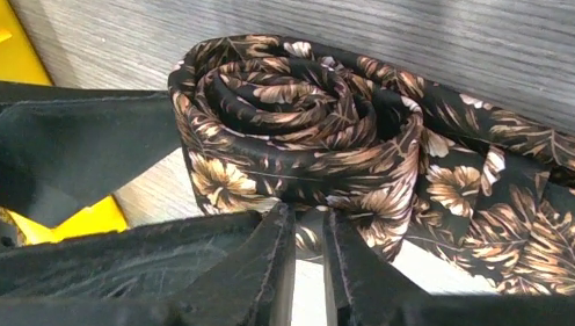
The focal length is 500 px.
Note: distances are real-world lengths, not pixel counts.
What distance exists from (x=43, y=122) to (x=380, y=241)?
108mm

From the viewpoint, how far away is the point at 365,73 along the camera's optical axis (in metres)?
0.138

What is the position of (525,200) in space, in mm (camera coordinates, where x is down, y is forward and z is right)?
(9, 115, 56)

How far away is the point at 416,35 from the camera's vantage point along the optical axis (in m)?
0.124

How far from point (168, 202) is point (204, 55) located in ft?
0.580

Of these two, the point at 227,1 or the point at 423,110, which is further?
the point at 227,1

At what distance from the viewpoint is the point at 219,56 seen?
0.502 ft

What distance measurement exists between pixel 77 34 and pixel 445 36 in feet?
0.640

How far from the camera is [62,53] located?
277 millimetres

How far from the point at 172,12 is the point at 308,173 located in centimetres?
9.7

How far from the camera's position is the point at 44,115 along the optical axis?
0.510 feet

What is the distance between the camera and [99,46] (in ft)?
0.799

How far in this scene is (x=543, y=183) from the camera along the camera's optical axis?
112 mm

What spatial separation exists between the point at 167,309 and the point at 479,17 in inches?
3.91

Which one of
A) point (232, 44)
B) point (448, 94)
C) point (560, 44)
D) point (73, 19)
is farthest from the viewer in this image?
point (73, 19)

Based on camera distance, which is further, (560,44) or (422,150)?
(422,150)

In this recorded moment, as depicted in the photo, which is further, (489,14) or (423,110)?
(423,110)

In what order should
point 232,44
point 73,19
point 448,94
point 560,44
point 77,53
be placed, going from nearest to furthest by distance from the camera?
point 560,44 < point 448,94 < point 232,44 < point 73,19 < point 77,53

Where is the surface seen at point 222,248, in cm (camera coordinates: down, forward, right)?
(2.2, 13.2, -1.7)

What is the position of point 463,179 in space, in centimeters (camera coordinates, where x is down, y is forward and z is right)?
(0.4, 12.9, 4.6)

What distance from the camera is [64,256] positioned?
0.386ft

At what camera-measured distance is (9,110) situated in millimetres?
151

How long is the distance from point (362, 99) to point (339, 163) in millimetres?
23
